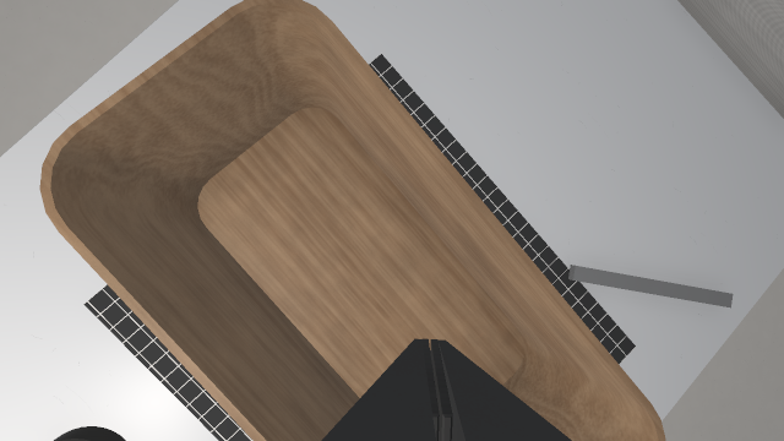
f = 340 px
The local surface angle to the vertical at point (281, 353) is 0°.
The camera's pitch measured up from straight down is 7°.
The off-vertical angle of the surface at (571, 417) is 0°.
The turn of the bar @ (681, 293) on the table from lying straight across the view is 10°.
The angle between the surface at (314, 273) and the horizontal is 0°.
